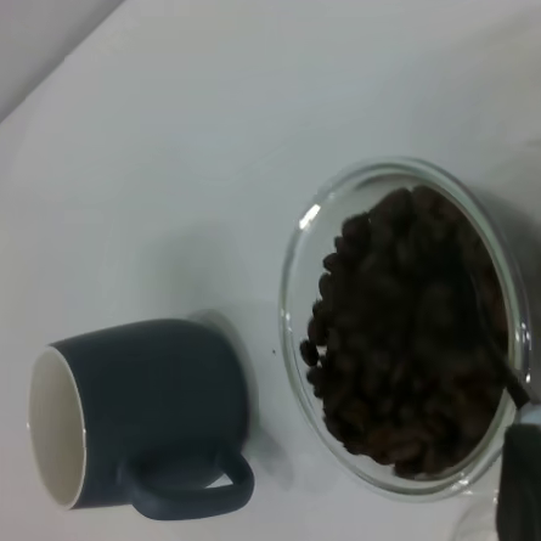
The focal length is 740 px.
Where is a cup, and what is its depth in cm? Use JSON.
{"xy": [140, 405], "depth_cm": 33.8}
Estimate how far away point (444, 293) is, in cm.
19.6
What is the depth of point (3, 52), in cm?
54.0
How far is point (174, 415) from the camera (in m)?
0.345
